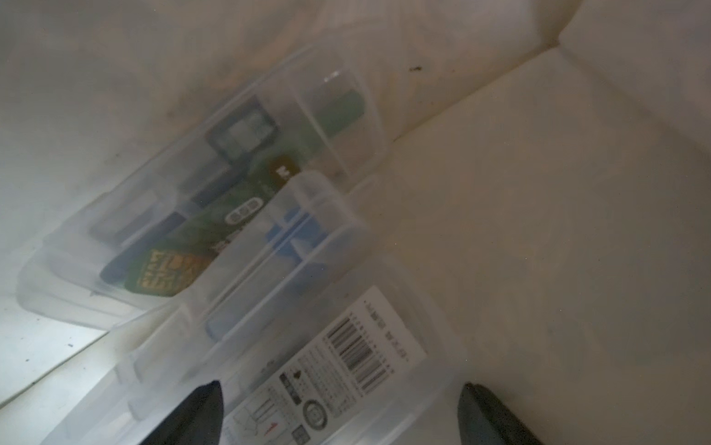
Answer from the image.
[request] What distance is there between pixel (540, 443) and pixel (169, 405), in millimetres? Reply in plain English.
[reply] Straight line: 132mm.
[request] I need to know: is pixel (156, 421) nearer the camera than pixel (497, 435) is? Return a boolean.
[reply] False
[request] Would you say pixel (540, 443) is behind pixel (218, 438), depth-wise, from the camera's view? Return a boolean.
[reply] False
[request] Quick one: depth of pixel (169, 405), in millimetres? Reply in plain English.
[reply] It's about 124mm away.
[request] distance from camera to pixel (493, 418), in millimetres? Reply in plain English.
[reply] 79mm, roughly.
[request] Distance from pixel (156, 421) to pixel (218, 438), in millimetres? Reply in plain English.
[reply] About 56mm apart.
